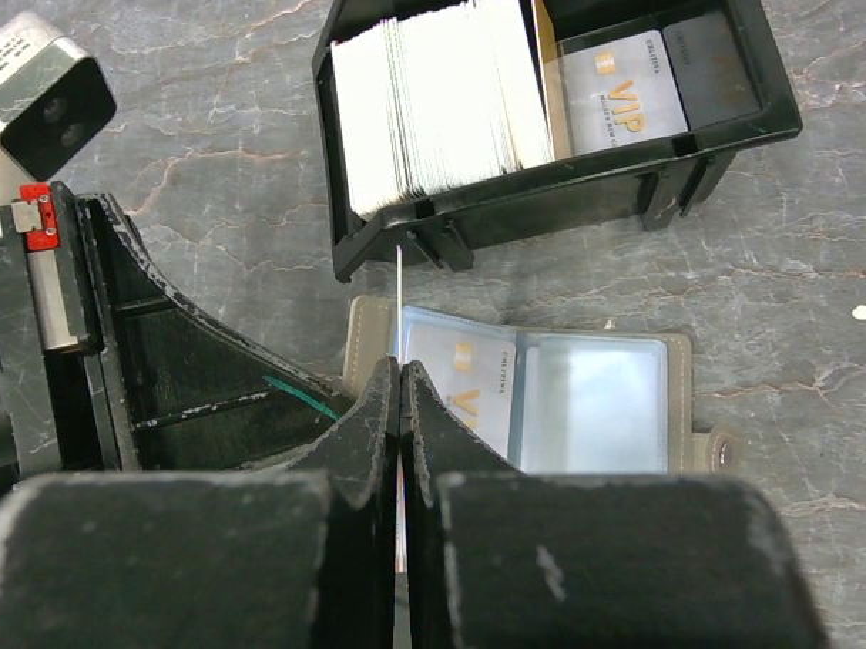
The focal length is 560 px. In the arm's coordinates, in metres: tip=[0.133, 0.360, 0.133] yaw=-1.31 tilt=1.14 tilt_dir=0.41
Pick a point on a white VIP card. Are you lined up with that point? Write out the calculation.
White VIP card: at (624, 94)
Where the gripper would land, going straight down: (475, 401)
Gap right in the image: about 0.077 m
Gap up in the image: about 0.142 m
Image right, in the arm's axes = (cos(yaw), sin(yaw)) = (cos(-1.31), sin(-1.31)) = (0.258, -0.966)
Image up, in the arm's axes = (-sin(yaw), cos(yaw)) = (0.966, 0.258)
Move = gap right * image right + gap up * image up = 0.077 * (0.258, -0.966) + 0.142 * (0.966, 0.258) = (0.157, -0.038) m
Target = tip + move = (0.133, 0.360) + (0.157, -0.038) = (0.290, 0.322) m
Length of the move = sqrt(0.157^2 + (-0.038)^2) = 0.162 m
Lined up (within 0.02 m)? 0.162 >= 0.02, so no
